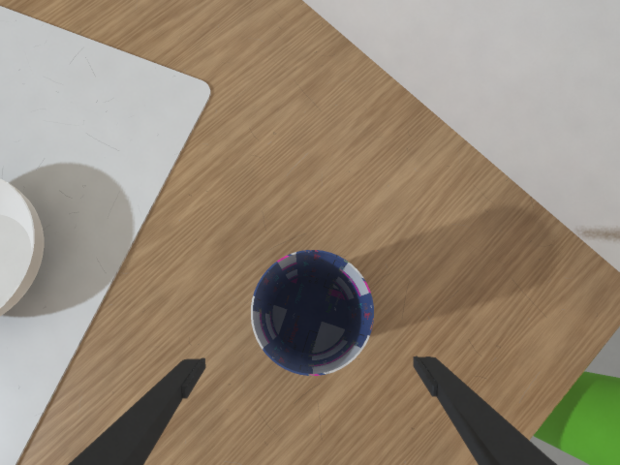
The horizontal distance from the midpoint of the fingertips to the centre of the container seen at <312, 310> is 22 millimetres.
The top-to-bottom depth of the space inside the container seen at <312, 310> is 106 millimetres.
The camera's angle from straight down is 13°.
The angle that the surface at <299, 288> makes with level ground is 0°.
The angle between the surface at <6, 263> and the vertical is 90°.
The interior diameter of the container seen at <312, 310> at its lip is 70 millimetres.
